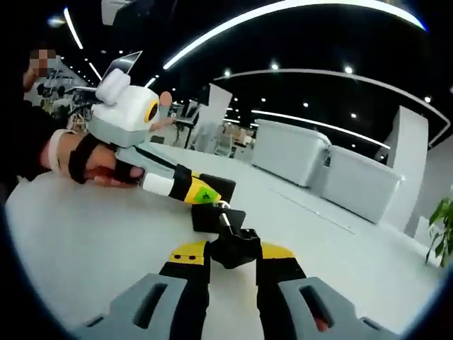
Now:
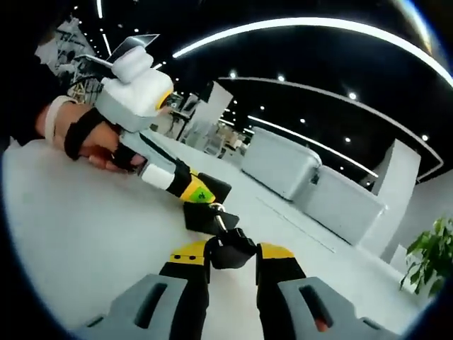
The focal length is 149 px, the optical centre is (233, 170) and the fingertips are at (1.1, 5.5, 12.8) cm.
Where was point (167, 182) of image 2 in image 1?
[168, 188]
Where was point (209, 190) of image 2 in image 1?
[213, 189]
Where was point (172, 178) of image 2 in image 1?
[172, 184]
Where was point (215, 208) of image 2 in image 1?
[219, 206]
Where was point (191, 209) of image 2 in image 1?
[197, 210]
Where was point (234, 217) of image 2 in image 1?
[240, 213]
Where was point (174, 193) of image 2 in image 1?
[177, 198]
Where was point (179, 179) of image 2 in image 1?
[179, 183]
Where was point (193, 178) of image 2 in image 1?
[194, 180]
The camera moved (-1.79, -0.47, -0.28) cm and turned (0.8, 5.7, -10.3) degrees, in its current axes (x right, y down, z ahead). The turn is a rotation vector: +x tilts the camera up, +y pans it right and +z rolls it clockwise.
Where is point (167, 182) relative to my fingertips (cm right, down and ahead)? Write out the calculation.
Same point in image 1: (168, 188)
Lens distortion: small
Corrected for the turn = (168, 188) rotated by (-0.8, -5.7, 10.3) degrees = (147, 177)
Disparity in x = 147 - 167 = -20 px
Pixels from centre = 147 - 233 = -86 px
Depth = (focal length × move right - pixels from centre × move ahead) / disparity = (149 × (-1.79) - (-86) × (-0.28)) / (-20) = (-266.71 - 24.08) / (-20) = -290.79 / (-20) = 14.5 cm
Right of the camera ≈ -7.0 cm
Down from the camera ≈ 1.2 cm
Offset = (right, down, depth) - fingertips = (-7.0, 1.2, 14.5) - (1.1, 5.5, 12.8) = (-8.1, -4.3, 1.7) cm
Would closing now pinch that exact spot? no
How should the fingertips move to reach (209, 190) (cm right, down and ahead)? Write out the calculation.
Same point in image 1: (213, 189)
Lens distortion: small
Corrected for the turn = (213, 189) rotated by (-0.8, -5.7, 10.3) degrees = (194, 186)
Disparity in x = 194 - 209 = -15 px
Pixels from centre = 194 - 233 = -39 px
Depth = (focal length × move right - pixels from centre × move ahead) / disparity = (149 × (-1.79) - (-39) × (-0.28)) / (-15) = (-266.71 - 10.92) / (-15) = -277.63 / (-15) = 18.5 cm
Right of the camera = (x - centre x) × depth / focal length = (209 - 233) × 18.5 / 149 = -3.0 cm
Down from the camera = (y - centre y) × depth / focal length = (190 - 170) × 18.5 / 149 = 2.5 cm
Offset = (right, down, depth) - fingertips = (-3.0, 2.5, 18.5) - (1.1, 5.5, 12.8) = (-4.1, -3.0, 5.7) cm
Would closing now pinch that exact spot? no
